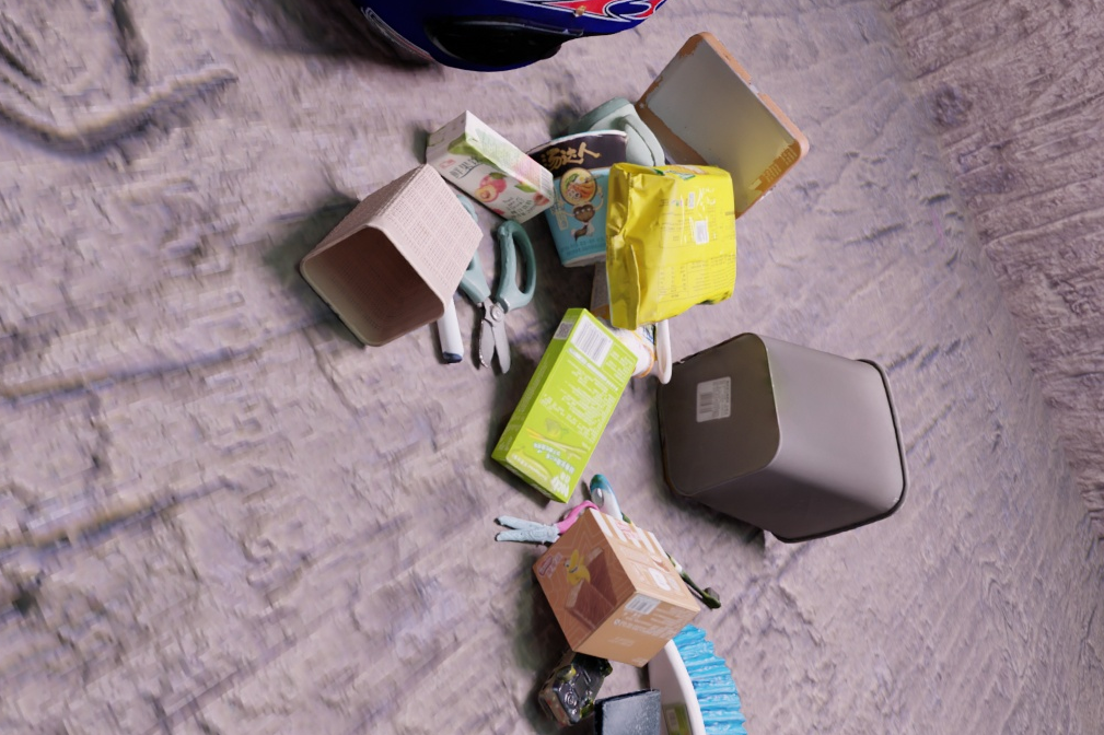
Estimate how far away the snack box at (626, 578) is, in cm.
85.2
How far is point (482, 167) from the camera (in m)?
0.921
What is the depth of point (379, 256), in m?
0.739
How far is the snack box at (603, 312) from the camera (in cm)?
109.4
